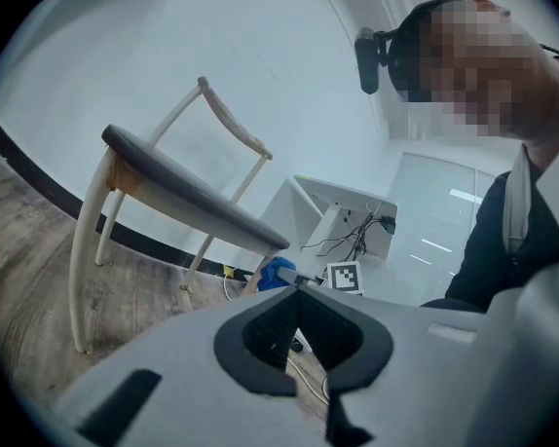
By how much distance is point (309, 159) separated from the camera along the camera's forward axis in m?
0.931

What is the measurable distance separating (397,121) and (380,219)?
2.232m

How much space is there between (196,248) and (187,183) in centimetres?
64.6

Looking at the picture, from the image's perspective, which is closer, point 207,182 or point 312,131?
point 207,182

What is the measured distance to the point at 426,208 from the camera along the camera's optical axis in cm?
123.2

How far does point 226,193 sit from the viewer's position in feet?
2.273

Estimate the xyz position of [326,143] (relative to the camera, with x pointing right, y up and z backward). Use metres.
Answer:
(0.347, 0.599, -0.974)

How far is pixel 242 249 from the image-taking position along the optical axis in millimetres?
878

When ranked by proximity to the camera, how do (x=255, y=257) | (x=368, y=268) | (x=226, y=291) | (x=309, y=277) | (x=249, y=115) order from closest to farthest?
1. (x=309, y=277)
2. (x=249, y=115)
3. (x=226, y=291)
4. (x=255, y=257)
5. (x=368, y=268)

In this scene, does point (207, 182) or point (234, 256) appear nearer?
point (207, 182)

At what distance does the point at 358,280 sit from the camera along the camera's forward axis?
0.248 meters

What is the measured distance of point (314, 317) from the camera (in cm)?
8.6

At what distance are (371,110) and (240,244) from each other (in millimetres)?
1969

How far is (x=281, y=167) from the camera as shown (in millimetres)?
829

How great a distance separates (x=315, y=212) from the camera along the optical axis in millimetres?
1186

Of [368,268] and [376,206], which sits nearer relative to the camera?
[376,206]

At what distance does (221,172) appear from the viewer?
2.104ft

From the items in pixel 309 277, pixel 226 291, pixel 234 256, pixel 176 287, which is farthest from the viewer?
pixel 234 256

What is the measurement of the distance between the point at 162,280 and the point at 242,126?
2.259 feet

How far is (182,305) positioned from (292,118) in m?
1.053

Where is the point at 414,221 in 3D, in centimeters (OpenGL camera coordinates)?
(151.5, 0.8, -127.6)

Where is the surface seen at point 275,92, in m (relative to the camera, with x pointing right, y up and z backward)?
(-0.036, 0.693, -0.615)

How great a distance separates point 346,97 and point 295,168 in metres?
0.847
